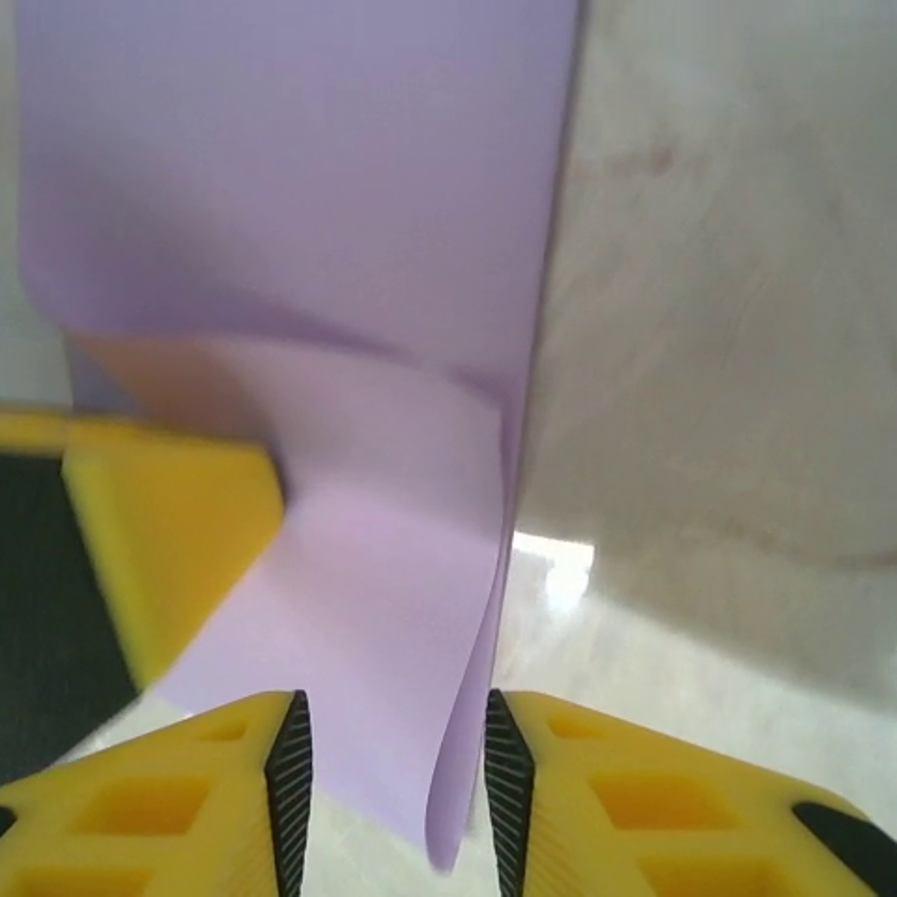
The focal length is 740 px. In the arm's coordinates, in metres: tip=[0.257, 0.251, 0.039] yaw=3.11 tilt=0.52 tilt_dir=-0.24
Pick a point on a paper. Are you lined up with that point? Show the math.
Paper: at (316, 176)
Where the gripper would land: (489, 610)
Error right in the image: about -0.029 m
Error up in the image: about 0.066 m
Image right, in the arm's axes = (cos(yaw), sin(yaw)) = (cos(3.11), sin(3.11)) = (-1.000, 0.032)
Image up, in the arm's axes = (-sin(yaw), cos(yaw)) = (-0.032, -1.000)
Move = error right * image right + error up * image up = -0.029 * (-1.000, 0.032) + 0.066 * (-0.032, -1.000) = (0.027, -0.067) m
Goal = tip + move = (0.257, 0.251) + (0.027, -0.067) = (0.284, 0.184) m
Distance to move = sqrt(0.027^2 + (-0.067)^2) = 0.072 m
Lined up (within 0.02 m)? 0.072 >= 0.02, so no
